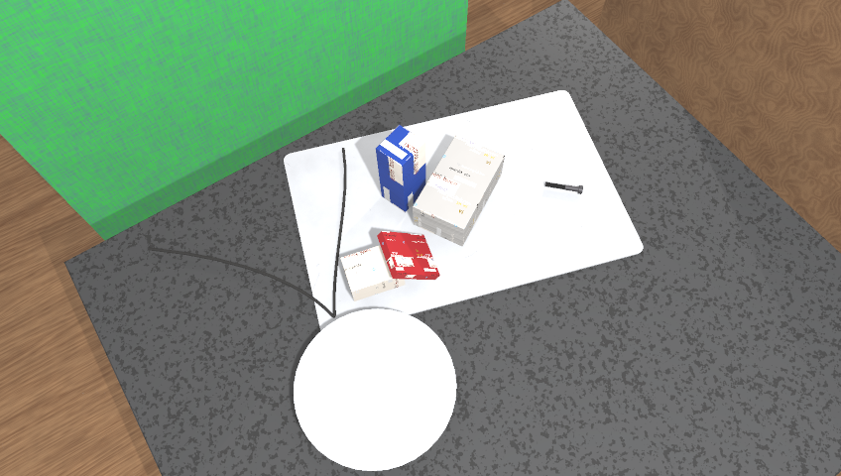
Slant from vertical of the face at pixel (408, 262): 50°
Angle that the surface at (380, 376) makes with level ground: 0°
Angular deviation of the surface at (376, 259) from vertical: 90°
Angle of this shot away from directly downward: 27°
